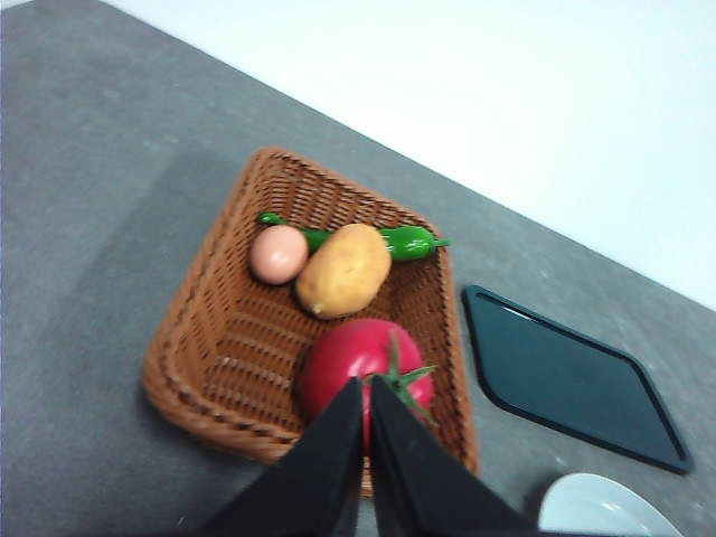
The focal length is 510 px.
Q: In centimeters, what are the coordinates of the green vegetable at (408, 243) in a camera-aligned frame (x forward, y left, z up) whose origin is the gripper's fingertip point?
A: 33.3, -3.7, 5.3
